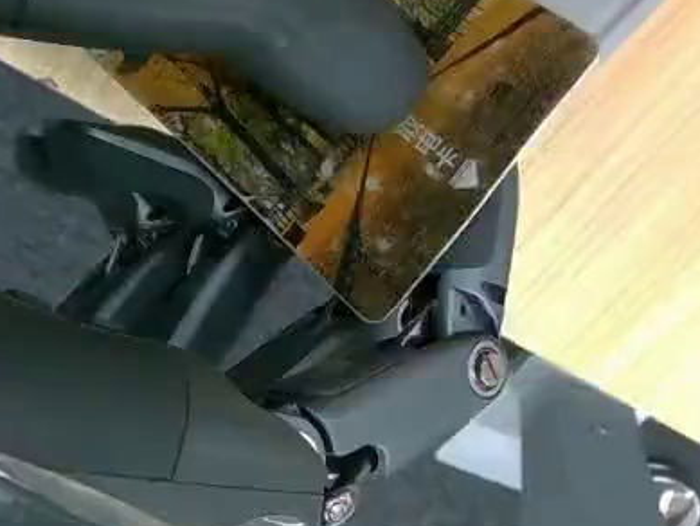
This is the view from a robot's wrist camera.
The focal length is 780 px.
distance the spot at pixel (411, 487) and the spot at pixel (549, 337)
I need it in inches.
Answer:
Somewhere around 48.4 in.
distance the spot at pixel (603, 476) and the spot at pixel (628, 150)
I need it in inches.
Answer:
Somewhere around 41.9 in.
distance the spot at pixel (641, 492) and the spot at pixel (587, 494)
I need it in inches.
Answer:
Somewhere around 3.6 in.
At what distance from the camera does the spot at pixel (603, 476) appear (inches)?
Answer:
The camera is 45.9 in from the spot at pixel (603, 476).
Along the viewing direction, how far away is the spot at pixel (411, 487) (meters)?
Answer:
The depth is 1.418 m.
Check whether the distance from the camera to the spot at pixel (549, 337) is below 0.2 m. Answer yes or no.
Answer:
no
